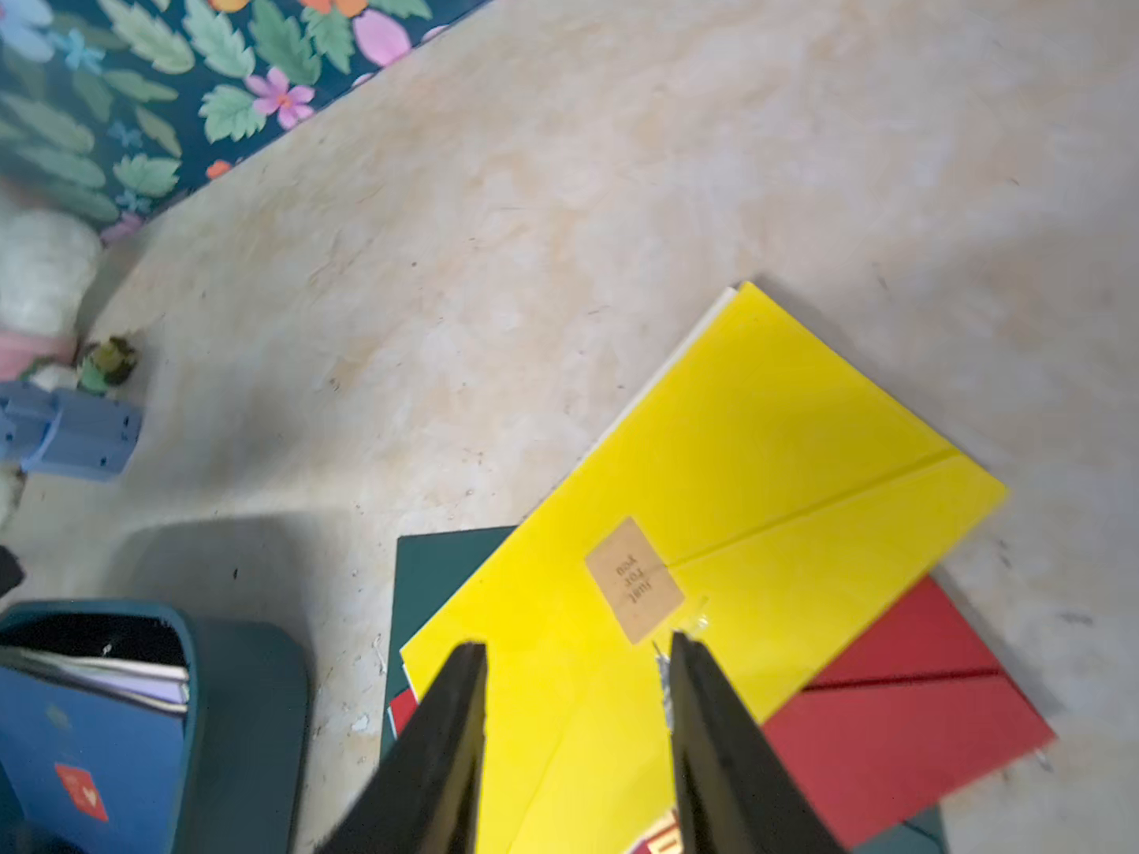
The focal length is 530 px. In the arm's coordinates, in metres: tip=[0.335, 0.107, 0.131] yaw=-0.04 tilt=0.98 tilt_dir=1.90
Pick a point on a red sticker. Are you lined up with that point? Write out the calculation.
Red sticker: at (77, 780)
Where the gripper would land if it went straight down: (712, 651)
Error right in the image ≈ -0.321 m
Error up in the image ≈ -0.063 m
Image right, in the arm's axes = (cos(yaw), sin(yaw)) = (cos(-0.04), sin(-0.04)) = (0.999, -0.040)
Image up, in the arm's axes = (-sin(yaw), cos(yaw)) = (0.040, 0.999)
Move = error right · image right + error up · image up = -0.321 · (0.999, -0.040) + (-0.063) · (0.040, 0.999) = (-0.323, -0.050) m
New position = tip + move = (0.335, 0.107) + (-0.323, -0.050) = (0.012, 0.057) m
Length of the move = √((-0.323)² + (-0.050)²) = 0.327 m
Lined up (within 0.02 m)? 0.327 ≥ 0.02, so no
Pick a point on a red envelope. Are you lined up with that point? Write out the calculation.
Red envelope: at (913, 714)
Where the gripper would land if it went straight down: (712, 651)
Error right in the image ≈ 0.057 m
Error up in the image ≈ -0.015 m
Image right, in the arm's axes = (cos(yaw), sin(yaw)) = (cos(-0.04), sin(-0.04)) = (0.999, -0.040)
Image up, in the arm's axes = (-sin(yaw), cos(yaw)) = (0.040, 0.999)
Move = error right · image right + error up · image up = 0.057 · (0.999, -0.040) + (-0.015) · (0.040, 0.999) = (0.056, -0.017) m
New position = tip + move = (0.335, 0.107) + (0.056, -0.017) = (0.391, 0.090) m
Length of the move = √(0.056² + (-0.017)²) = 0.059 m
Lined up (within 0.02 m)? 0.059 ≥ 0.02, so no
